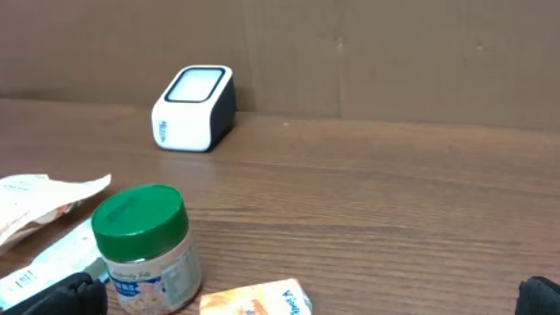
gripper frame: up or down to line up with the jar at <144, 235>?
down
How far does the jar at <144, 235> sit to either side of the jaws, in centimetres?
12.2 cm to the left
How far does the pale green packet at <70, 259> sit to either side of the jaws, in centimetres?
21.5 cm to the left
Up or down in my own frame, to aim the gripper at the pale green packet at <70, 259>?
down
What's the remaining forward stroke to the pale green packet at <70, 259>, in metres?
0.208 m
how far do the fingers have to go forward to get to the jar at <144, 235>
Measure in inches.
6.4 in
